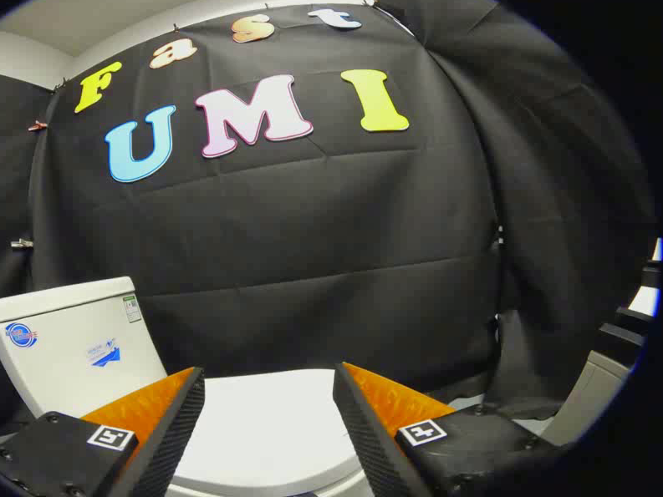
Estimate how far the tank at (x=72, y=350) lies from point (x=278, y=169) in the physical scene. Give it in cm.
76.5 centimetres

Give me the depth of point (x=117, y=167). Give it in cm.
73.5 centimetres

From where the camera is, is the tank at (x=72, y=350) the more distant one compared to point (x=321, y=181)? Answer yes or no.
No

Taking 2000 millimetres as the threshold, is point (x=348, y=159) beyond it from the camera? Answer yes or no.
No

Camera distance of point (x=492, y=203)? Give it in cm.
84.1 centimetres

